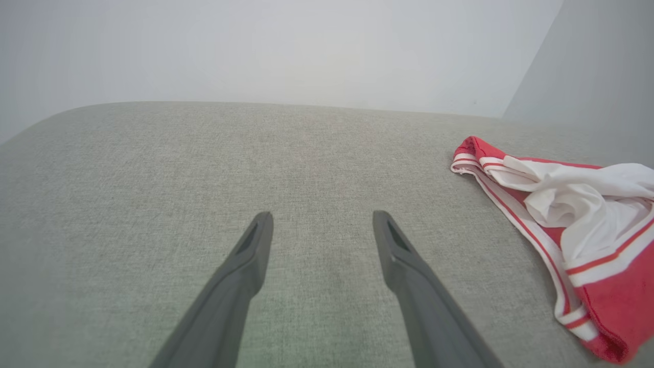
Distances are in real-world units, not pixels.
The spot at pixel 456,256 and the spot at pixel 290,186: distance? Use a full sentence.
distance from the spot at pixel 456,256 to the spot at pixel 290,186 is roughly 13.6 cm
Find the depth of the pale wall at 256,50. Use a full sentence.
The pale wall at 256,50 sits 49.2 cm from the camera.
